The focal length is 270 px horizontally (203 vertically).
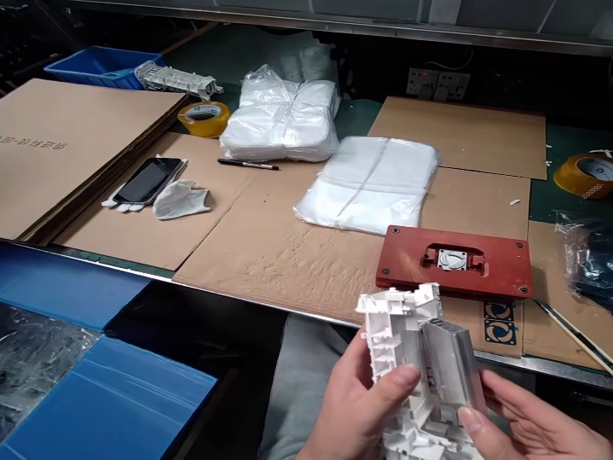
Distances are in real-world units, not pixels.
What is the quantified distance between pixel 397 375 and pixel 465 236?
0.969 feet

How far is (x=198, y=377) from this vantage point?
0.394 meters

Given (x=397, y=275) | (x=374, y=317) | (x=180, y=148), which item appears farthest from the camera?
(x=180, y=148)

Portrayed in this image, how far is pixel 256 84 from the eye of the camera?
712 mm

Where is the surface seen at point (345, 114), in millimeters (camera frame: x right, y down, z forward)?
(102, -375, 704)

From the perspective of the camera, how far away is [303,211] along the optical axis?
1.697ft

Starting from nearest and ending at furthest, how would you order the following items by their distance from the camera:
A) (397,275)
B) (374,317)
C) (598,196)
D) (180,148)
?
(374,317) < (397,275) < (598,196) < (180,148)

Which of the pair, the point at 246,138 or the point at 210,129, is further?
the point at 210,129

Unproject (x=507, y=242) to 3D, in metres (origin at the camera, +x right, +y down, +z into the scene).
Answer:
(0.292, 0.021, 0.344)

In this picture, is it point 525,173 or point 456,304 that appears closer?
point 456,304

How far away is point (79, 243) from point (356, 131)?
61.6cm

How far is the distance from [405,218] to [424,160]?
7.78 inches

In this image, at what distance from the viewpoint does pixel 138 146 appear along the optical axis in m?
0.696

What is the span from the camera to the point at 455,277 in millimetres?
334

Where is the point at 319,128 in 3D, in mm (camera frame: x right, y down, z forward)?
(32, -270, 585)

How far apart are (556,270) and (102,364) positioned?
0.725 metres

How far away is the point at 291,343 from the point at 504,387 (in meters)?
0.476

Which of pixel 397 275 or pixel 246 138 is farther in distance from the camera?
pixel 246 138

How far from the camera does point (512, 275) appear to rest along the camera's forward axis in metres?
0.312

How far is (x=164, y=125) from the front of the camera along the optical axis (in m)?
0.742

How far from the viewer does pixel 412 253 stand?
0.367m

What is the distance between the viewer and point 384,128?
25.18 inches

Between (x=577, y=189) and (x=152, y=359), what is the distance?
32.02 inches
